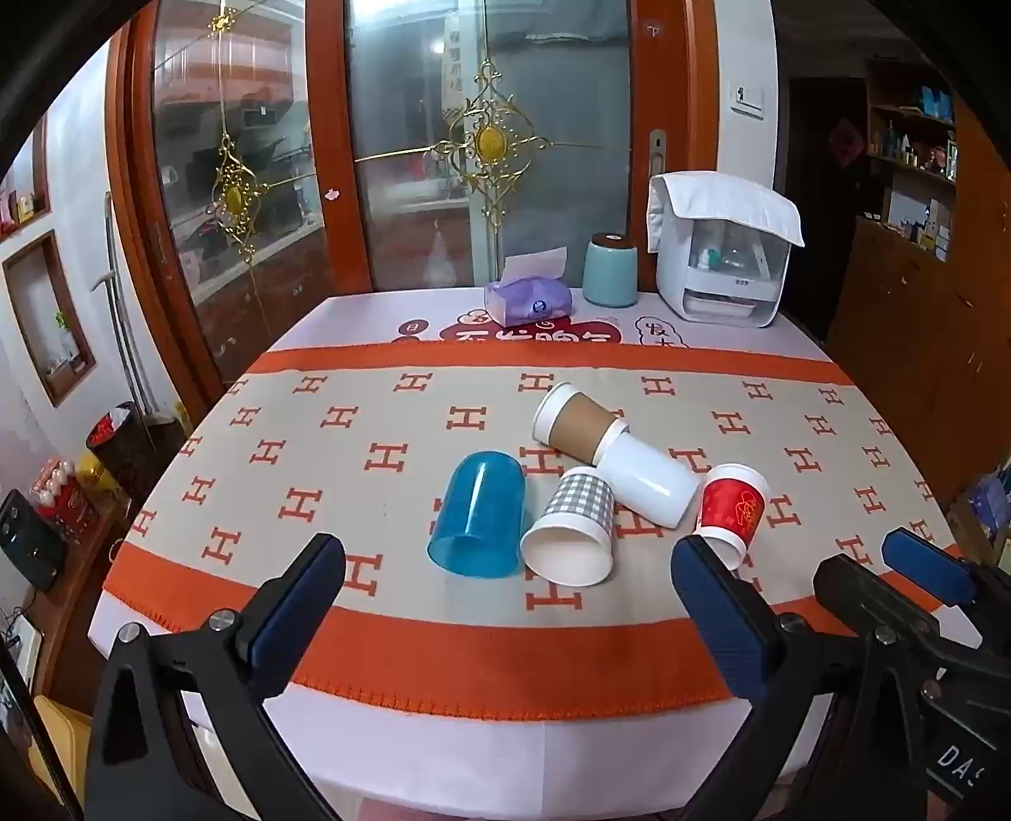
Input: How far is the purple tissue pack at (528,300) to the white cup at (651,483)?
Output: About 42.3 centimetres, straight-line.
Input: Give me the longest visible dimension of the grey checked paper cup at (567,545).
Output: Somewhere around 9.3 centimetres.
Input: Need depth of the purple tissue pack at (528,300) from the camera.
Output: It's about 64.0 centimetres away.
